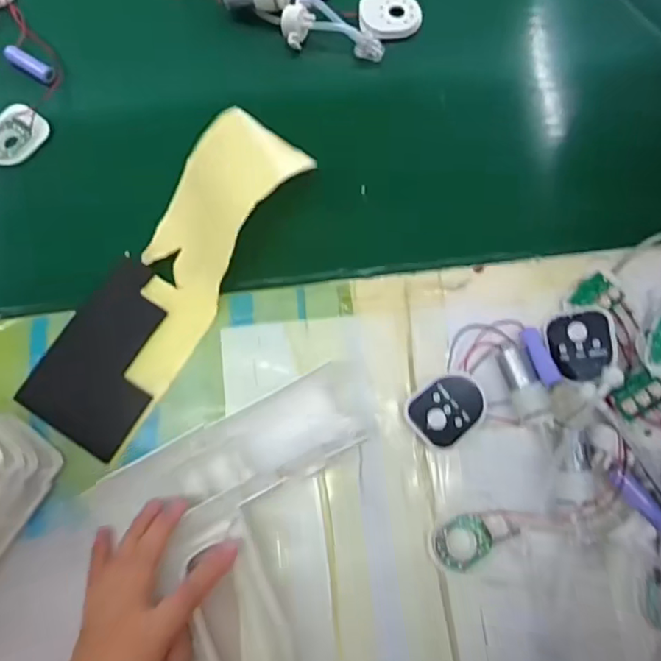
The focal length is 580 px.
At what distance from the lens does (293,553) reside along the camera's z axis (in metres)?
0.420

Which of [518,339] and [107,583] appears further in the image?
[518,339]

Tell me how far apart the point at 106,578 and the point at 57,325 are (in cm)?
19.9

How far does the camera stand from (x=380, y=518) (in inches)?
16.76

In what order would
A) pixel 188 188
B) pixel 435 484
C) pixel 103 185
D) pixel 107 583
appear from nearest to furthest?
pixel 107 583 < pixel 435 484 < pixel 188 188 < pixel 103 185

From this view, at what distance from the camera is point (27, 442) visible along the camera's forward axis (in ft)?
1.361

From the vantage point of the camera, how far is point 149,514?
40.4 cm

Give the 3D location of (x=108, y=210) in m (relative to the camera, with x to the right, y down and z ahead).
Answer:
(-0.281, -0.152, 0.737)

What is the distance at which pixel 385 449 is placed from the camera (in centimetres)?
43.5

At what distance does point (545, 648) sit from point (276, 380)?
26.3 cm

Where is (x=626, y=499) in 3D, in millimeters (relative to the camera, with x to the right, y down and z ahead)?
(208, 119, 408)

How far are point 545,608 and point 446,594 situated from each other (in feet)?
0.220

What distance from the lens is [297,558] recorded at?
0.418 m

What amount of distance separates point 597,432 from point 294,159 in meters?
0.316

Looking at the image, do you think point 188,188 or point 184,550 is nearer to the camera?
point 184,550

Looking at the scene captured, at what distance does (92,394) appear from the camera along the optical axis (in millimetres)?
450

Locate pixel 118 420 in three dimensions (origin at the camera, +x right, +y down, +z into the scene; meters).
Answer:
(-0.163, 0.069, 0.448)

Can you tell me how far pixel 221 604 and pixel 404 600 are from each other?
131 millimetres

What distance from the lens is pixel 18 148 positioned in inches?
20.84

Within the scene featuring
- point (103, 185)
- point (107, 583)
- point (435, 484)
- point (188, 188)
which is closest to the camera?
point (107, 583)

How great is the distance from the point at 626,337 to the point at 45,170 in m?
0.641

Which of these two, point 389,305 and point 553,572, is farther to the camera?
point 389,305

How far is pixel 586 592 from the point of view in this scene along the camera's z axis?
0.395 metres
